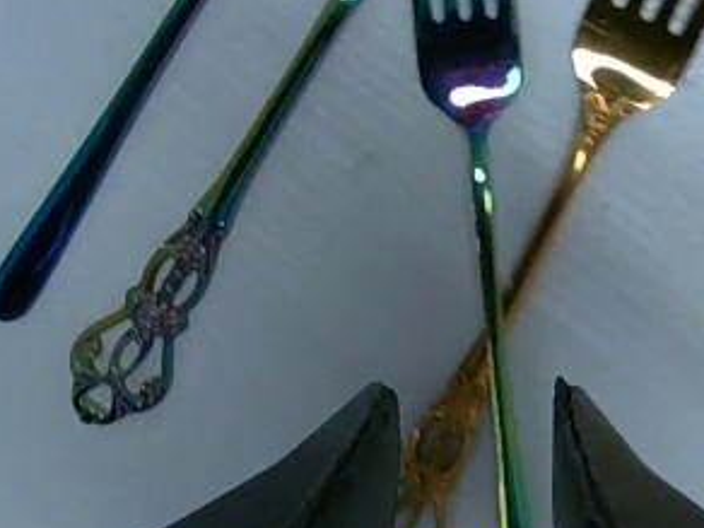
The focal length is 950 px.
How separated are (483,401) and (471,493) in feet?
0.086

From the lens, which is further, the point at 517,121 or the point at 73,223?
the point at 73,223

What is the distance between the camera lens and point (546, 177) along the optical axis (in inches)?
8.66

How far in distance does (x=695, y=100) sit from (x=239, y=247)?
115 mm

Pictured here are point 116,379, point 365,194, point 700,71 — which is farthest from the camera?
point 116,379

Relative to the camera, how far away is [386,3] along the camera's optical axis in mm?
219

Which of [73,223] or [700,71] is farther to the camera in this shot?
[73,223]

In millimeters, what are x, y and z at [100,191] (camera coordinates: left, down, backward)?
(60, -17, -244)

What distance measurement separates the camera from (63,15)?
235 millimetres

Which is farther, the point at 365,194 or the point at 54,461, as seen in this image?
the point at 54,461

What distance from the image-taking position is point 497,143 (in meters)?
0.221

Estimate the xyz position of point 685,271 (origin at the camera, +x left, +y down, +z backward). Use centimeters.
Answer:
(-8.0, 0.2, -21.8)

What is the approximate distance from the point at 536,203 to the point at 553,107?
0.90 inches

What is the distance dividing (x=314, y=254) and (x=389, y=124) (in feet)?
0.121

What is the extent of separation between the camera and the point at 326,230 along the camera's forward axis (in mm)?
234

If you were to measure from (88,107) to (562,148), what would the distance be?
4.46 inches

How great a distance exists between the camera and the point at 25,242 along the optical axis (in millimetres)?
251

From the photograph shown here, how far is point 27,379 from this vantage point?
0.261m

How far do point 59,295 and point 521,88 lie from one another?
0.418 ft

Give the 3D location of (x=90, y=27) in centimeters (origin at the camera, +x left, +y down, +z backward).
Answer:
(6.0, -5.5, -23.5)

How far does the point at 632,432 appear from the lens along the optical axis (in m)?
0.230

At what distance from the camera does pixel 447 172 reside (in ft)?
0.737

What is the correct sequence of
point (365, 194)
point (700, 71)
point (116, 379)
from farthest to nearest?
point (116, 379) → point (365, 194) → point (700, 71)
